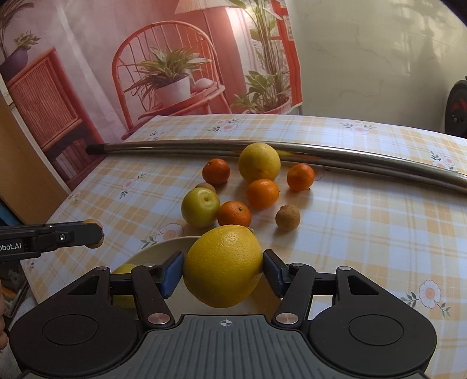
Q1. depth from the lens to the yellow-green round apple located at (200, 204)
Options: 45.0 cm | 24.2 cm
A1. 24.2 cm

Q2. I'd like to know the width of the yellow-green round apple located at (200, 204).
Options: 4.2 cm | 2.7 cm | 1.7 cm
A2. 4.2 cm

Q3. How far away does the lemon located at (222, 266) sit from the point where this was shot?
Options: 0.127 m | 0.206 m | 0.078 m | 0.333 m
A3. 0.127 m

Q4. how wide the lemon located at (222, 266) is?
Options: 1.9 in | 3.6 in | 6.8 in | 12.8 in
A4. 1.9 in

